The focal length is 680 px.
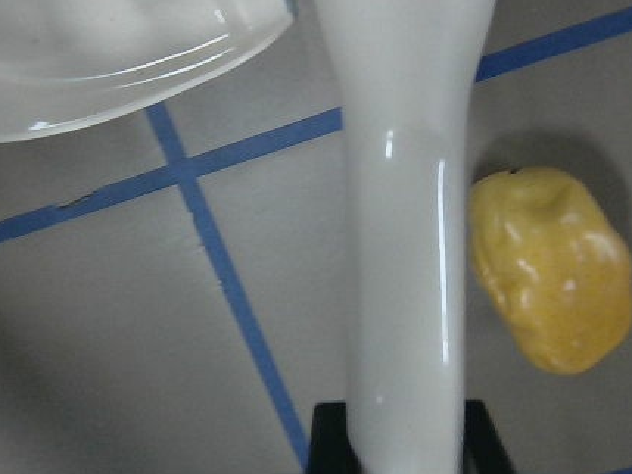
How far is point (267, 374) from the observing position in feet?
1.155

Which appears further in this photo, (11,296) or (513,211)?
(11,296)

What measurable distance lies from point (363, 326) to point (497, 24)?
0.196 meters

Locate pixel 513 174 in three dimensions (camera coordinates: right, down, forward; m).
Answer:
(0.084, -0.027, 0.286)

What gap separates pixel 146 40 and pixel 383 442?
0.213 meters

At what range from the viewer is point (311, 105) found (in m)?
0.298

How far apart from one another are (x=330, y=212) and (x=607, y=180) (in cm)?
12.7

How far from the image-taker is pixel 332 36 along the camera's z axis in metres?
0.126

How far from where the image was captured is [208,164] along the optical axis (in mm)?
310

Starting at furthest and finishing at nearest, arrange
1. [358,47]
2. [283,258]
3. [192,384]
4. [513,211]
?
[192,384] → [283,258] → [513,211] → [358,47]

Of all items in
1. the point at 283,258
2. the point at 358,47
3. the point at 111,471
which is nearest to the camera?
the point at 358,47

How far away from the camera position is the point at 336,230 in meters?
0.320

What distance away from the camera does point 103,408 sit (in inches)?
14.32

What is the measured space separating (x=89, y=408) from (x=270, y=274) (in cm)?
12.3

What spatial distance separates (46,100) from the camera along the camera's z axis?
29.6 centimetres

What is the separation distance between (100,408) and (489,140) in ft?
0.781

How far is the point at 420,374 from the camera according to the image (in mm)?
129

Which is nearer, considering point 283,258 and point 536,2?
point 536,2

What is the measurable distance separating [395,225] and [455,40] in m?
0.035

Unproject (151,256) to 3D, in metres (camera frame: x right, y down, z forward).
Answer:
(-0.078, 0.009, 0.329)

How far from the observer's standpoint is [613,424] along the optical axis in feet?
1.167

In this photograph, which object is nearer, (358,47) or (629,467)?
(358,47)

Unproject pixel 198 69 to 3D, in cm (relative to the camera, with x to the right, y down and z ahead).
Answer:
(-5.0, -7.1, 28.7)
